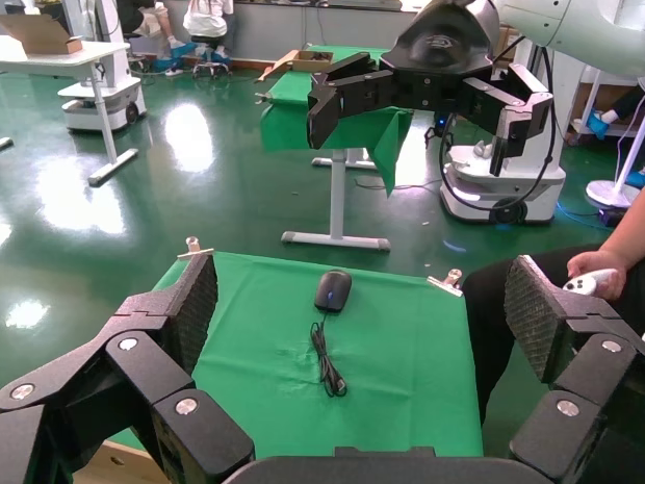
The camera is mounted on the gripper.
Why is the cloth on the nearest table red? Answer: The cloth is green, not red.
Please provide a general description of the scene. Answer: The photo shows an indoor workspace with a glossy green floor, cloth-covered tables and several pieces of white robotic equipment. Black gripper jaws frame the foreground, and another robotic gripper extends in from above. People are partly visible at the side and in the background.
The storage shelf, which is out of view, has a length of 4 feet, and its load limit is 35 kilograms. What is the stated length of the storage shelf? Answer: 4 feet.
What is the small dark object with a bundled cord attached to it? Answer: It is a wired computer mouse.
Is the thin black lead at pixel (328, 360) nearer to the point the photo was taken from than the point at (370, 246)? Reply YES or NO. Answer: YES
